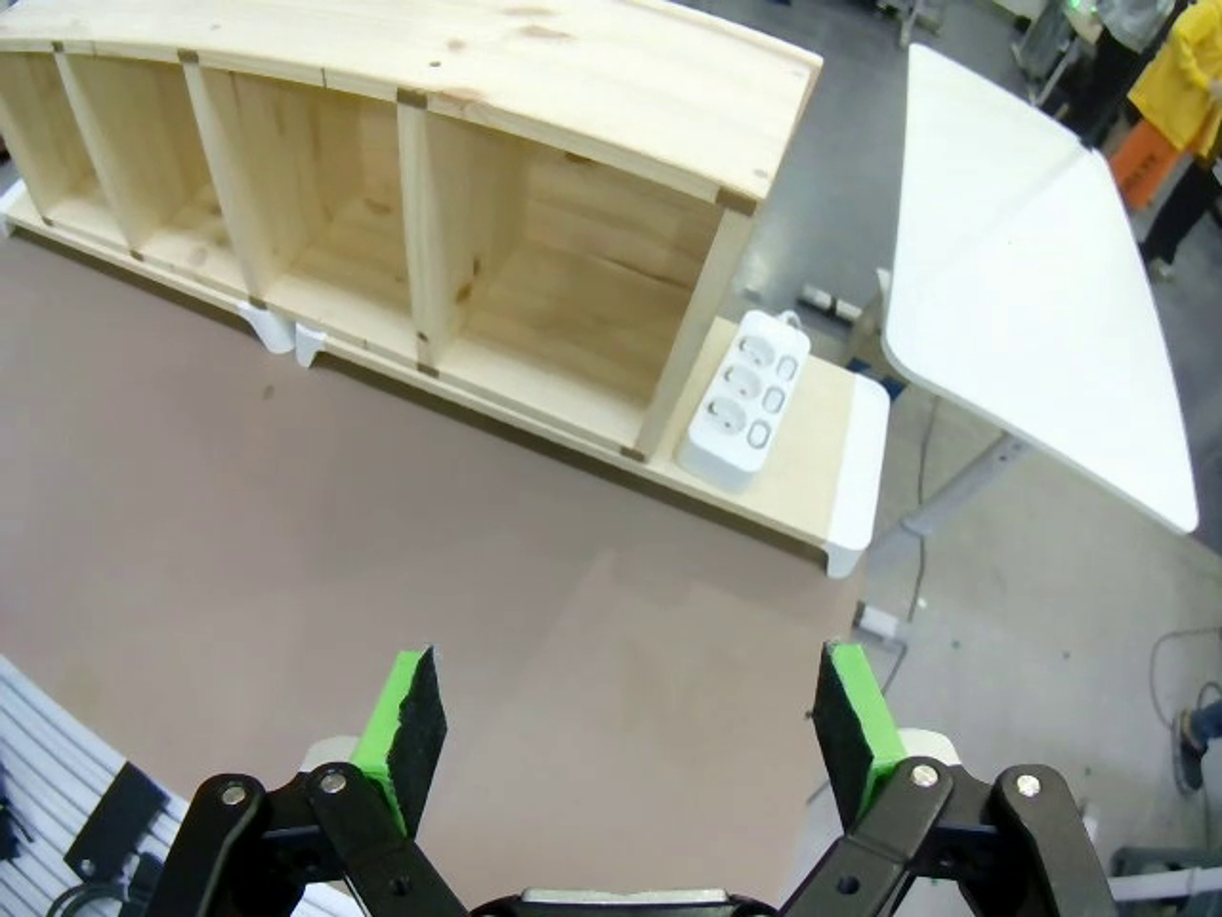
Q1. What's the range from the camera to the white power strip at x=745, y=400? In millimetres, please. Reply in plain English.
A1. From the viewpoint of this photo, the white power strip at x=745, y=400 is 585 millimetres away.

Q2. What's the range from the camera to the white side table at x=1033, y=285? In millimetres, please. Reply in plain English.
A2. From the viewpoint of this photo, the white side table at x=1033, y=285 is 936 millimetres away.

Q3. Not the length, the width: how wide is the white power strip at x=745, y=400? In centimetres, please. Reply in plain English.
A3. Width-wise, the white power strip at x=745, y=400 comes in at 6.8 centimetres.

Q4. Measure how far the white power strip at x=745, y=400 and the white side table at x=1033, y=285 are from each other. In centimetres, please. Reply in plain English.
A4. The straight-line distance between the white power strip at x=745, y=400 and the white side table at x=1033, y=285 is 70.5 centimetres.

